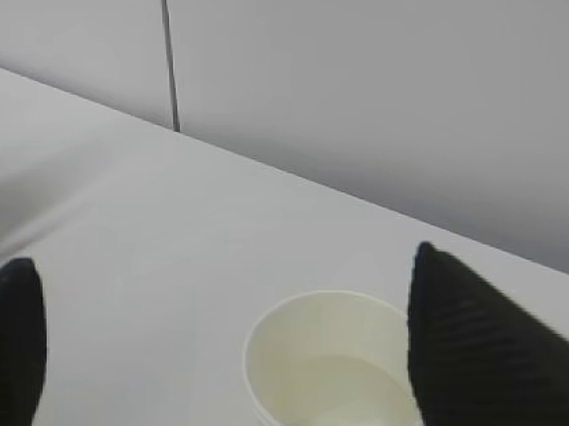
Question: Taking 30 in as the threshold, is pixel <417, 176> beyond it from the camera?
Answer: No.

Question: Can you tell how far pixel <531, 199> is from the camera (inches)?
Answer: 17.7

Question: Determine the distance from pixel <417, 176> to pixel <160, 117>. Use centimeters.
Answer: 25.0

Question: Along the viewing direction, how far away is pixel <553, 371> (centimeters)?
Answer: 8.3

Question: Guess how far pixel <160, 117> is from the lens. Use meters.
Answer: 0.612

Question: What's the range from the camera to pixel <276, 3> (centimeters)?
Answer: 47.5

